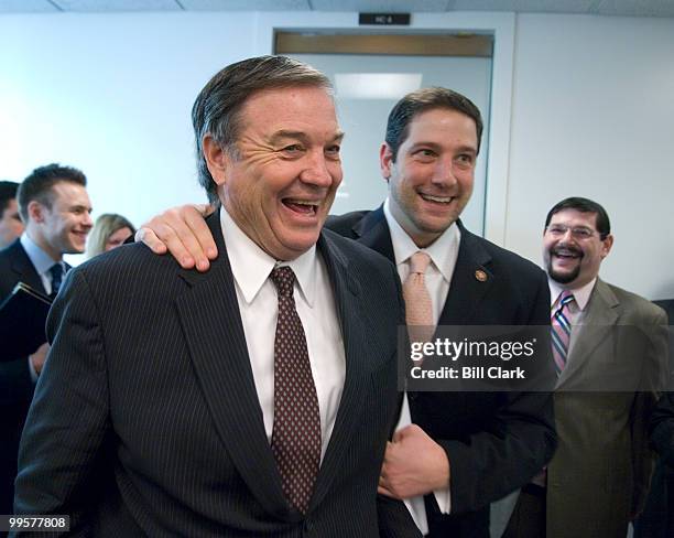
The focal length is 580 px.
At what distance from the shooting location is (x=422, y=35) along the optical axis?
9.23 ft

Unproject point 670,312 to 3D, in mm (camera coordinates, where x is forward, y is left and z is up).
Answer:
(1687, -976, -128)

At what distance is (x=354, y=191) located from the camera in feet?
8.82

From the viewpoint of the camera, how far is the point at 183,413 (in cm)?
75

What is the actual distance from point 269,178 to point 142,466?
0.43m

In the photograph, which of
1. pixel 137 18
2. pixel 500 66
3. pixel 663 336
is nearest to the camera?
pixel 663 336

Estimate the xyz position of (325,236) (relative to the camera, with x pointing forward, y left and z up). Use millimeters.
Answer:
(1014, 20, 57)

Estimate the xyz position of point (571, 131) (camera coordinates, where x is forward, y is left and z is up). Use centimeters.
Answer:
(220, -89, 52)

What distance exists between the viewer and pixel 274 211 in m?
0.86

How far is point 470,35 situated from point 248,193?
221 cm

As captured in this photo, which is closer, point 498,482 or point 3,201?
point 498,482

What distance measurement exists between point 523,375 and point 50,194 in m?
1.77

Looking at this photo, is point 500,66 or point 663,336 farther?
point 500,66

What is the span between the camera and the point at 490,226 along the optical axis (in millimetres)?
2404

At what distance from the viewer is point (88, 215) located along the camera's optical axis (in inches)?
86.7

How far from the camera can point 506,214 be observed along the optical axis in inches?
92.8

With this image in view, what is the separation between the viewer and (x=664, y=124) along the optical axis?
6.36 ft

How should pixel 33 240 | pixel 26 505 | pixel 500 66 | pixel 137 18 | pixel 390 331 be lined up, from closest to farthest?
pixel 26 505 → pixel 390 331 → pixel 33 240 → pixel 500 66 → pixel 137 18

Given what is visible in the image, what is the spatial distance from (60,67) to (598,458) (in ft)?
10.1

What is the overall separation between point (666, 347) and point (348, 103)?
1.74 metres

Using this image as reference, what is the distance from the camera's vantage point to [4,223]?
244 cm

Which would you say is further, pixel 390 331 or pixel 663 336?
pixel 663 336

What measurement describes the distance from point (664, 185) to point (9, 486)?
2.25 m
